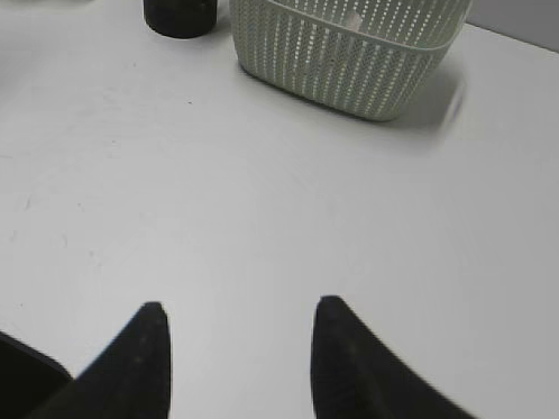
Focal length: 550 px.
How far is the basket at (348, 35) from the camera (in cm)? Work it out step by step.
Physical size ≈ 18.8 cm
Edges: (236, 50), (447, 50)
Size in the image = 447 − 236 = 211 px
Depth = focal length × physical size ÷ size in the image = 550 × 18.8 ÷ 211 = 49.0 cm
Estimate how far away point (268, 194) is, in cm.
44.6
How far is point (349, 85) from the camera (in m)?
0.49
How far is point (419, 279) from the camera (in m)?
0.41
